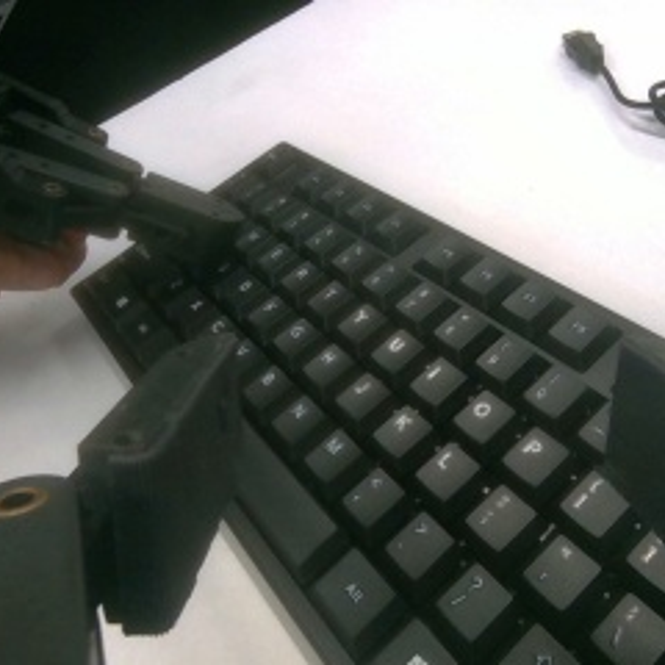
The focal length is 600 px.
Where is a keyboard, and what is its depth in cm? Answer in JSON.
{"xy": [450, 547], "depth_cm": 14.8}
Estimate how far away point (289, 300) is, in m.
0.229
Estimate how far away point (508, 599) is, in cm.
13.7
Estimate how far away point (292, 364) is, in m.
0.205
